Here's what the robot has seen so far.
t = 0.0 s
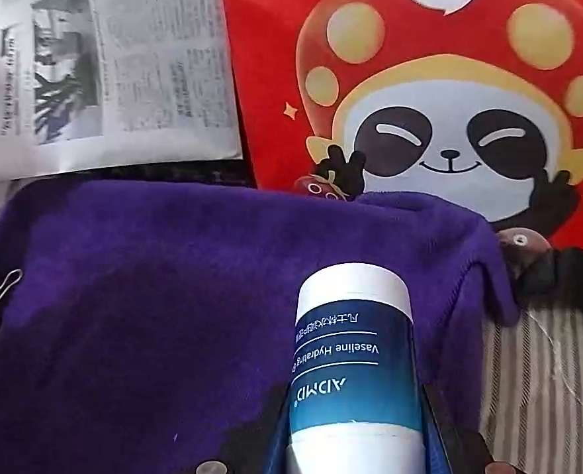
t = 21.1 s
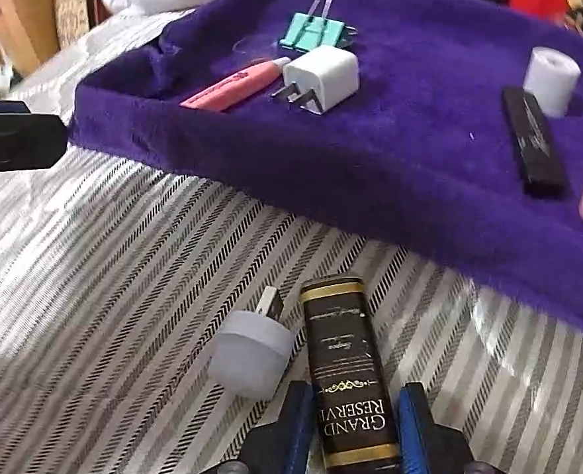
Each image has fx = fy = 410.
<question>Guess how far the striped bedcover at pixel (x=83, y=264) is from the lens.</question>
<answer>approx. 172 mm</answer>
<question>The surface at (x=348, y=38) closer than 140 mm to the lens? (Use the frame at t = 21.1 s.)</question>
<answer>no</answer>
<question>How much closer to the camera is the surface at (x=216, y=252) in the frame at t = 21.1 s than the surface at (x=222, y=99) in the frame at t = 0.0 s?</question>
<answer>55 mm</answer>
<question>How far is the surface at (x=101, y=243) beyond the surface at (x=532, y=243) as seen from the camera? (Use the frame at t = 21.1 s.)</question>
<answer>approx. 70 mm</answer>
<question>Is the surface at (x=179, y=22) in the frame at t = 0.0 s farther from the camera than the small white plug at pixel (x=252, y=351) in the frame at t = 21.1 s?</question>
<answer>yes</answer>
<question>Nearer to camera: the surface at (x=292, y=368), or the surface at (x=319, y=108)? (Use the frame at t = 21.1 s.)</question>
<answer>the surface at (x=292, y=368)</answer>
